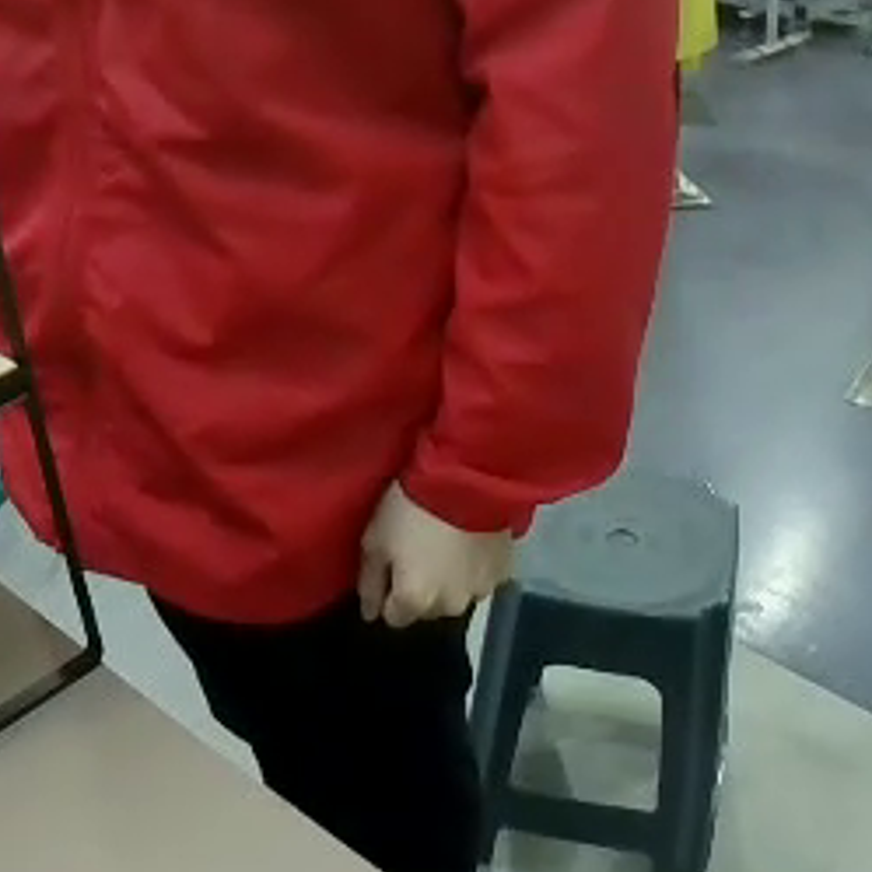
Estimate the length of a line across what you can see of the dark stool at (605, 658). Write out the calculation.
True span ≈ 42.7 cm
Edge pixels: (584, 841), (626, 479)
Span in the image = sqrt((626 - 584)^2 + (841 - 479)^2) = 364 px
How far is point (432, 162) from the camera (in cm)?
59.9
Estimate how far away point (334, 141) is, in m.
0.585
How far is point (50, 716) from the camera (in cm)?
57.4
